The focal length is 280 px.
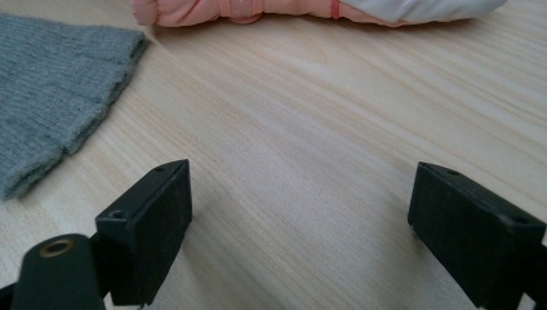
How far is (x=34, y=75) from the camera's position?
138 millimetres

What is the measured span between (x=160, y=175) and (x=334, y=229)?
64 mm

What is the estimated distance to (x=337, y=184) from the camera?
0.11 metres

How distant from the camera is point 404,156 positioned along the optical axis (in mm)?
117

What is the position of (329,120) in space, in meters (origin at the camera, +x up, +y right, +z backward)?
(0.015, 0.025, -0.125)

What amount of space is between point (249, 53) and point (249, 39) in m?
0.01

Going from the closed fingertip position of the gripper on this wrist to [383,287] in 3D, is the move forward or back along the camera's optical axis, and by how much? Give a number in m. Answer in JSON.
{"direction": "back", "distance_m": 0.019}

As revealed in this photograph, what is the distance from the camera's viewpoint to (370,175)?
0.370 ft

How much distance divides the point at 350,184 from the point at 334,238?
2.3 cm

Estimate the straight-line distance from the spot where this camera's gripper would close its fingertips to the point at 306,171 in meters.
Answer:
0.005

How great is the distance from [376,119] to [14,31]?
0.20 m

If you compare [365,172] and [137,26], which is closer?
[365,172]

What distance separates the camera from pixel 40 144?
0.12m

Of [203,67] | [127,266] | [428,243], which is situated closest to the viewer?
[127,266]

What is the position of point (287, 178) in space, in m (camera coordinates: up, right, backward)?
(-0.010, 0.006, -0.112)

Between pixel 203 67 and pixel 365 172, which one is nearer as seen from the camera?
pixel 365 172

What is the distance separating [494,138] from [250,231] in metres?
0.11

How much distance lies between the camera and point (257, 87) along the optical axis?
0.14m

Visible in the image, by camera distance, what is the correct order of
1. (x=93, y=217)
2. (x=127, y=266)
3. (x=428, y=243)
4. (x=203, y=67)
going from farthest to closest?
(x=203, y=67) > (x=93, y=217) > (x=428, y=243) > (x=127, y=266)

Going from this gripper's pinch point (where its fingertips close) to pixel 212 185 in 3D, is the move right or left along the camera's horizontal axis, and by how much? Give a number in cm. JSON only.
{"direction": "left", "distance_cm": 3.3}

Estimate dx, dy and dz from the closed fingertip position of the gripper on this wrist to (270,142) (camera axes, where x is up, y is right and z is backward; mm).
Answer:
(12, -10, -8)

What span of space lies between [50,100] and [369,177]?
0.485ft

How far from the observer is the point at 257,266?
96 millimetres

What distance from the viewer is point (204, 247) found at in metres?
0.10

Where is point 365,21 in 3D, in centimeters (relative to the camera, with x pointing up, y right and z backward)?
(7.1, 4.9, -14.9)

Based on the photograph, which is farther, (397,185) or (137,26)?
(137,26)

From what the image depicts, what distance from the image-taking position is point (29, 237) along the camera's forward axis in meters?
0.10
